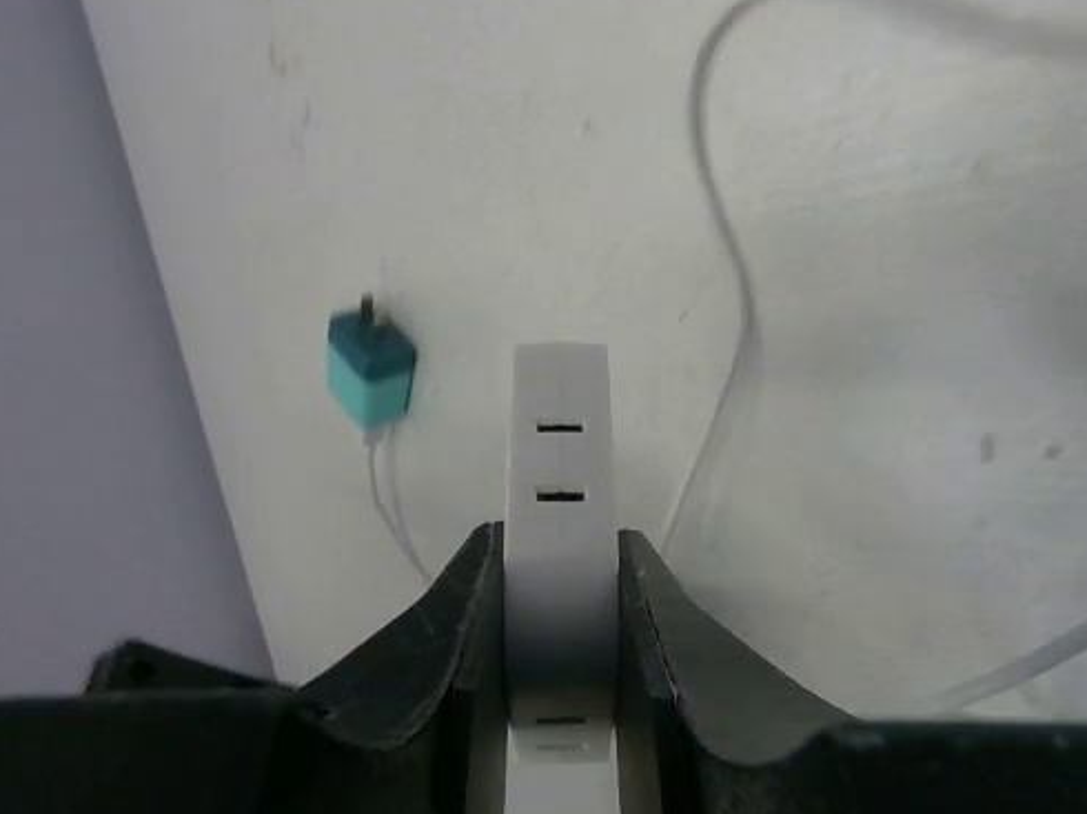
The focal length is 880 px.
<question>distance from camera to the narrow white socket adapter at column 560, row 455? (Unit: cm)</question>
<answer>13.2 centimeters</answer>
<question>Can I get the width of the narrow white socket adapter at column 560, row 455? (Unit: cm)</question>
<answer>1.6 centimeters</answer>
